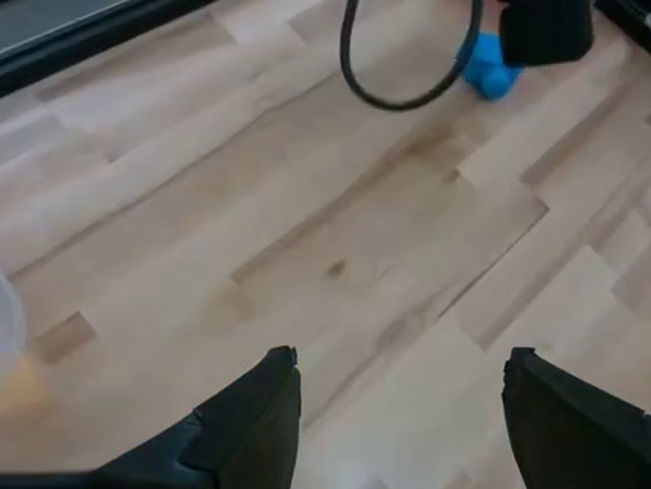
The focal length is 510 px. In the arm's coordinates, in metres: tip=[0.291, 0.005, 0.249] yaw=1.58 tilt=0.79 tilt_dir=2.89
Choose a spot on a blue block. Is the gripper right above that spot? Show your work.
Blue block: at (494, 77)
Going straight down, the gripper lands at: (279, 456)
Offset right in the picture ≈ 0.180 m
Offset up in the picture ≈ 0.345 m
Picture right, in the arm's axes = (cos(yaw), sin(yaw)) = (cos(1.58), sin(1.58)) = (-0.009, 1.000)
Picture up, in the arm's axes = (-sin(yaw), cos(yaw)) = (-1.000, -0.009)
Move = offset right × picture right + offset up × picture up = 0.180 × (-0.009, 1.000) + 0.345 × (-1.000, -0.009) = (-0.347, 0.177) m
Goal = tip + move = (0.291, 0.005) + (-0.347, 0.177) = (-0.056, 0.182) m
Length of the move = √((-0.347)² + 0.177²) = 0.390 m
Lined up (within 0.02 m)? 0.390 ≥ 0.02, so no
